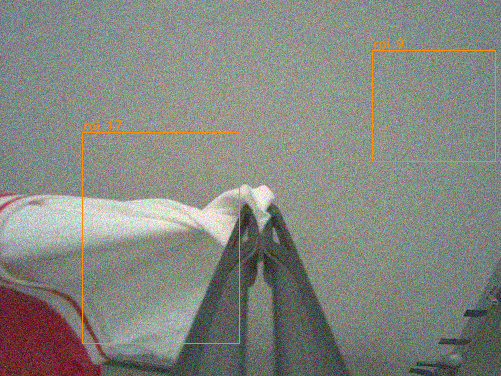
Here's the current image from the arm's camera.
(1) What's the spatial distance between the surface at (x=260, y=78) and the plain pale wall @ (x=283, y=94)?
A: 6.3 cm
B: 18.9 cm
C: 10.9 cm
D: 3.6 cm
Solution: D: 3.6 cm
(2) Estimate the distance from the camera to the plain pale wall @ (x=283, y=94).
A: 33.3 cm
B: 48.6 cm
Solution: A: 33.3 cm
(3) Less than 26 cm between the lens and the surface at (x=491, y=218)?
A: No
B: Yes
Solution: A: No
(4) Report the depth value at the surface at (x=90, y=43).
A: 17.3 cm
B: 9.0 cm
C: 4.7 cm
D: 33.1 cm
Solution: D: 33.1 cm
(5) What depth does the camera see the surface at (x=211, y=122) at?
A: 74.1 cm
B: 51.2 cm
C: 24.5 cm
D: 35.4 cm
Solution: D: 35.4 cm
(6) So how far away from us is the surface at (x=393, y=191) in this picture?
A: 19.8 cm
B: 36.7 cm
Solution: B: 36.7 cm
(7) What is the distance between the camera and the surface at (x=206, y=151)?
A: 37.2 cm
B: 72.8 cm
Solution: A: 37.2 cm
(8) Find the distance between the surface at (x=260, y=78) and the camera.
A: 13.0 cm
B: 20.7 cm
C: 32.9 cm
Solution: C: 32.9 cm
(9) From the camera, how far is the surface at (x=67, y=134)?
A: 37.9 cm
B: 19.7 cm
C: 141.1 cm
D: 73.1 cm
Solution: A: 37.9 cm
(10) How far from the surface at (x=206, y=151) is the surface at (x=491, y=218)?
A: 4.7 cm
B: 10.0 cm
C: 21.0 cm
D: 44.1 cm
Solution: D: 44.1 cm
